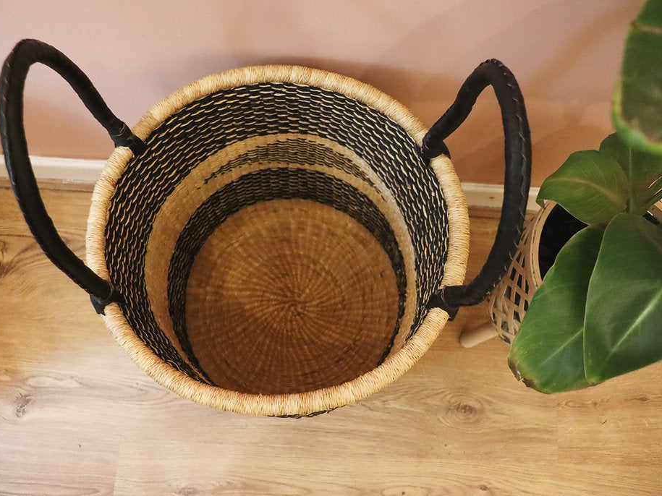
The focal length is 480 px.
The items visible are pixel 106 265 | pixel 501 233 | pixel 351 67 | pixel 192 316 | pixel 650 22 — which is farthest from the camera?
pixel 192 316

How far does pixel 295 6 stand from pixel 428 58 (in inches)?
8.8

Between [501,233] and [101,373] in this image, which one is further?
[101,373]

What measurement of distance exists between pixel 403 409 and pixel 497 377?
21 cm

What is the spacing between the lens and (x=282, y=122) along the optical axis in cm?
86

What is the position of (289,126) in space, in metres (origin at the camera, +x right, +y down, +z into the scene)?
(-0.08, -0.22, 0.87)

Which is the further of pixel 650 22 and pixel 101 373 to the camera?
pixel 101 373

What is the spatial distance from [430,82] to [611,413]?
2.55 feet

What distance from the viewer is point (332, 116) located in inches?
32.3

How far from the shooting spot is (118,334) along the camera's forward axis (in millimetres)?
631

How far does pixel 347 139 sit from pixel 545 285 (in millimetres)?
452

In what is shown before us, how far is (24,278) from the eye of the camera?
1.04 m

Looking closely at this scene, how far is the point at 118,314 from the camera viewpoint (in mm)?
641

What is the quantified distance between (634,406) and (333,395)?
0.74 m

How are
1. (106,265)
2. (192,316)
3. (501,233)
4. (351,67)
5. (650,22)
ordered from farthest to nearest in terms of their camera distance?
(192,316)
(351,67)
(106,265)
(501,233)
(650,22)

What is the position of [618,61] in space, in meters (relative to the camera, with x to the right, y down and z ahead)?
(0.44, -0.29, 0.73)

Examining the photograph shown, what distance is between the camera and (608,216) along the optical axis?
0.57 meters

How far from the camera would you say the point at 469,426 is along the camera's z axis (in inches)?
38.5

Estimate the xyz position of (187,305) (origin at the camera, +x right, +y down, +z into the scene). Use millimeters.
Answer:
(-285, 114, 944)

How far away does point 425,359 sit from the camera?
101 cm

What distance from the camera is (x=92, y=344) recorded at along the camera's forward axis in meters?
1.00

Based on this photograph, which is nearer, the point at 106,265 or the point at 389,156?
the point at 106,265

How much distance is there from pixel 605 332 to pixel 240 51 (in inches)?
25.9
